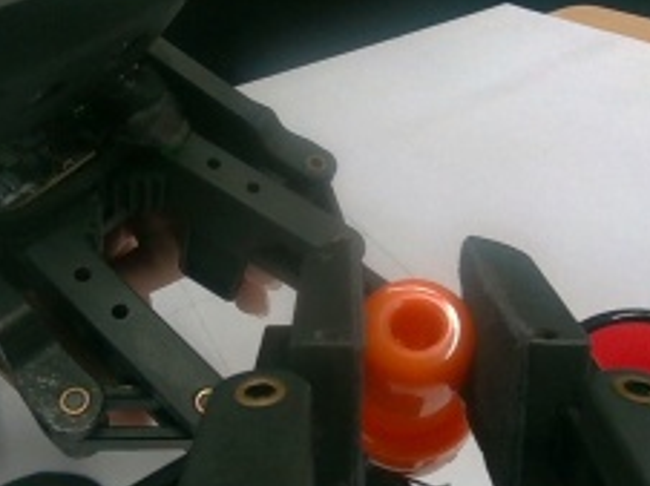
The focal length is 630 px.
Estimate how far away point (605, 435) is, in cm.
6.5
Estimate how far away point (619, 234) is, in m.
0.290
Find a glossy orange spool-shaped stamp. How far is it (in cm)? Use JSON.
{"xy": [418, 317], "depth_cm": 9.4}
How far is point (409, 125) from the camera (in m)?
0.407
